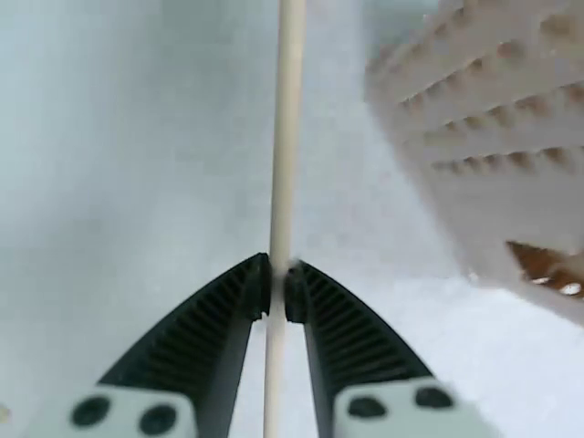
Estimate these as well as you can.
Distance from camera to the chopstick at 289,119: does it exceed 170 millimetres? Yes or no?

No

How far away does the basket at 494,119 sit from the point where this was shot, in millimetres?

About 138 millimetres

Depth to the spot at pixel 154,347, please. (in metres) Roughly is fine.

About 0.09 metres

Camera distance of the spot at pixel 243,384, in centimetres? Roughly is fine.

About 23 centimetres

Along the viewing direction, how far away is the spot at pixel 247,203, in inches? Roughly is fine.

About 8 inches

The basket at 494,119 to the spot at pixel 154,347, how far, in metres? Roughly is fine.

About 0.12 metres

